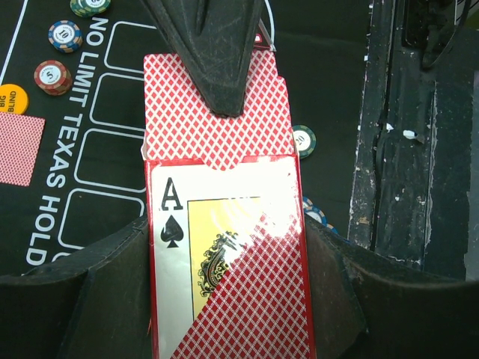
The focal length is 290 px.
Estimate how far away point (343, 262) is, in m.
0.087
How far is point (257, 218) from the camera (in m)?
0.120
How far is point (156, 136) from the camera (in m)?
0.125
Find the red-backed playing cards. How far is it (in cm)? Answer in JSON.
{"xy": [179, 120], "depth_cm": 12.8}
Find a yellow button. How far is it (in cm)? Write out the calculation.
Location: (11, 99)
Opposite edges: (14, 84), (14, 114)
Size in the image = 114 - 84 = 30 px
True size: about 3.9 cm
Depth = focal length * true size / size in the image = 290 * 3.9 / 30 = 37.7 cm
